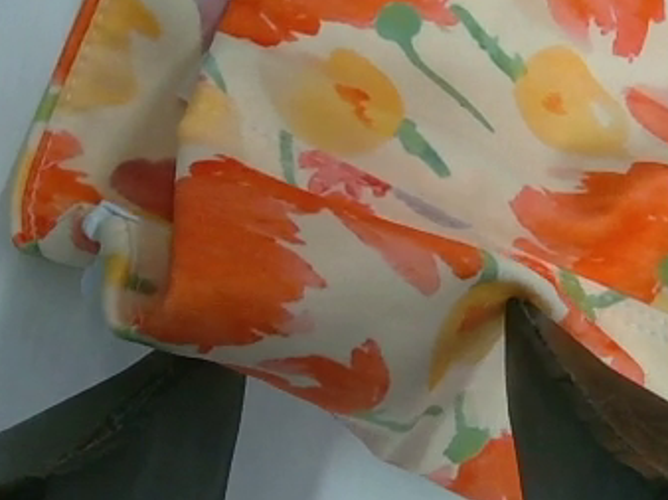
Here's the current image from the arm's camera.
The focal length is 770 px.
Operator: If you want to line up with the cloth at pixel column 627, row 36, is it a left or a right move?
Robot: right
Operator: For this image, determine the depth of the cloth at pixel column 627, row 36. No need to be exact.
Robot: 7 inches
